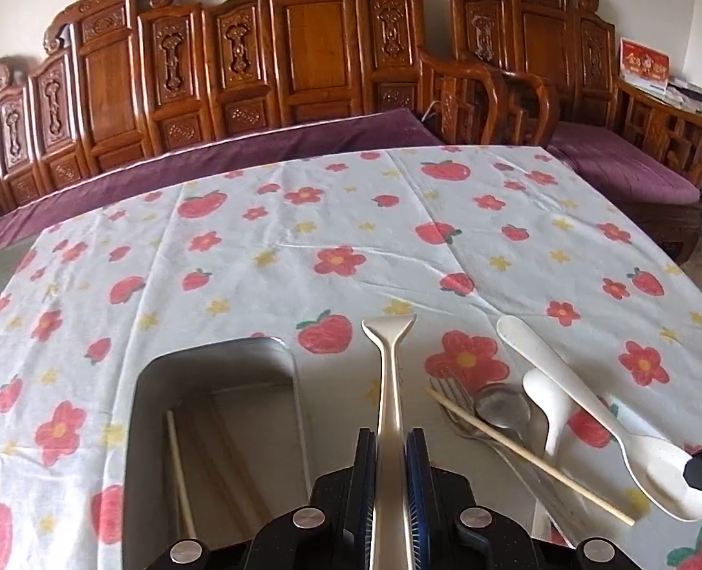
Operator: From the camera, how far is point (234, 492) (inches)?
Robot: 9.5
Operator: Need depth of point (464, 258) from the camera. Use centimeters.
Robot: 42.6
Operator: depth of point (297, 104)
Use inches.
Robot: 46.8
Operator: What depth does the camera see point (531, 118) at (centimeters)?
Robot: 87.7
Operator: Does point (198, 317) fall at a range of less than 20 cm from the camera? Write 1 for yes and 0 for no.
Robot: 0
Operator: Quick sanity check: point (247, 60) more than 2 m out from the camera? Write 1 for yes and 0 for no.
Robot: 0
